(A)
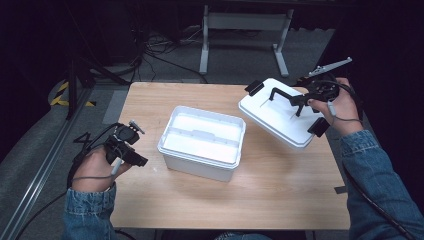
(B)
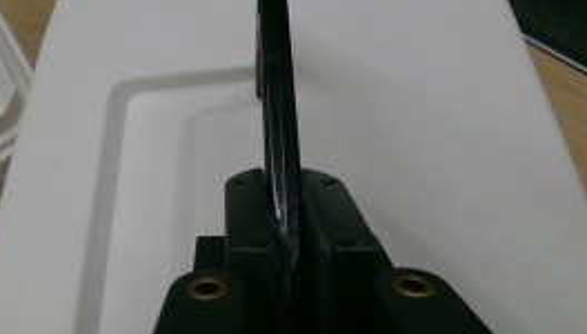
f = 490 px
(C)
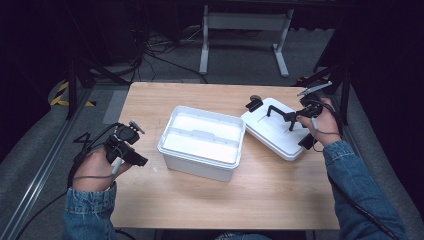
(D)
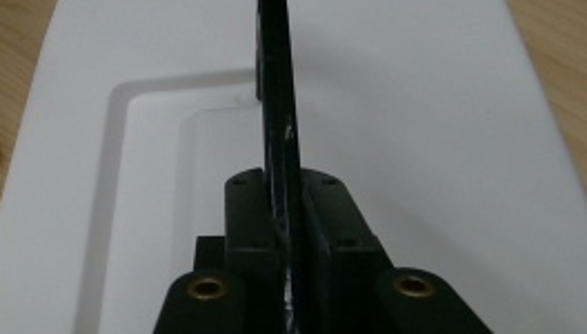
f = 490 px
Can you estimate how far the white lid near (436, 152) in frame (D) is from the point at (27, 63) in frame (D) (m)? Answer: 0.218
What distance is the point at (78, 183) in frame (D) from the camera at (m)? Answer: 0.159
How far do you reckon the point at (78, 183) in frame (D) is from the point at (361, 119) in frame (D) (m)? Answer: 0.099
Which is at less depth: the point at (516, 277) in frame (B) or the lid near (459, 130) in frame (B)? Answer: point at (516, 277) in frame (B)
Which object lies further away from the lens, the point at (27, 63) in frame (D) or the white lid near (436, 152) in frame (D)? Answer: point at (27, 63) in frame (D)
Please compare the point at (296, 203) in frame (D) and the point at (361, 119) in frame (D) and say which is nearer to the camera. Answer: point at (296, 203) in frame (D)
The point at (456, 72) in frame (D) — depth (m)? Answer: 0.175
